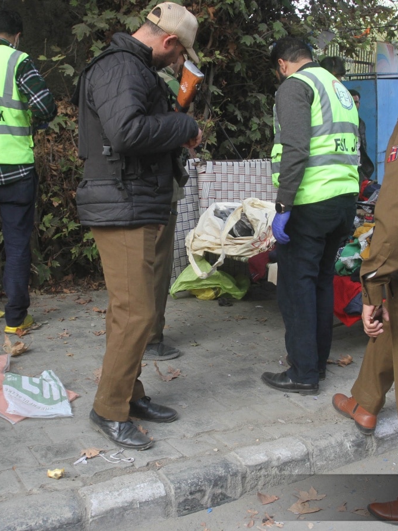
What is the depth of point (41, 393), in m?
3.893
